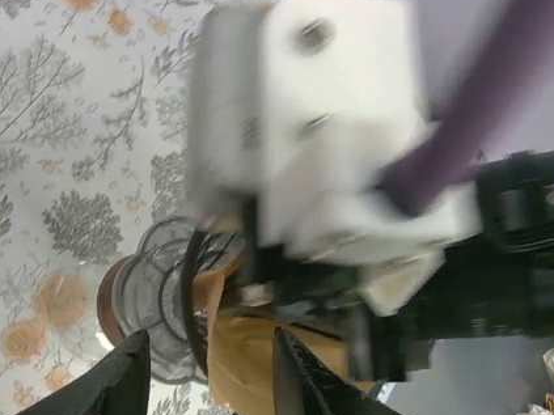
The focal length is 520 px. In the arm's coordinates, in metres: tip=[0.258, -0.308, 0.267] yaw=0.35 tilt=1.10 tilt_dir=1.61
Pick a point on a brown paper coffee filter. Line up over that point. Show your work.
Brown paper coffee filter: pixel (239, 339)
Where the gripper would land: (24, 350)
Gap right in the image ~ 0.033 m
Gap up in the image ~ 0.002 m
Image right, in the arm's axes = (cos(yaw), sin(yaw)) = (cos(0.35), sin(0.35)) = (0.939, 0.343)
Image up, in the arm's axes = (-sin(yaw), cos(yaw)) = (-0.343, 0.939)
Move = gap right * image right + gap up * image up = 0.033 * (0.939, 0.343) + 0.002 * (-0.343, 0.939) = (0.030, 0.013) m
Goal = tip + move = (0.258, -0.308) + (0.030, 0.013) = (0.288, -0.295) m
Distance to move = sqrt(0.030**2 + 0.013**2) = 0.033 m
Lined up already (within 0.02 m)? 0.033 >= 0.02, so no
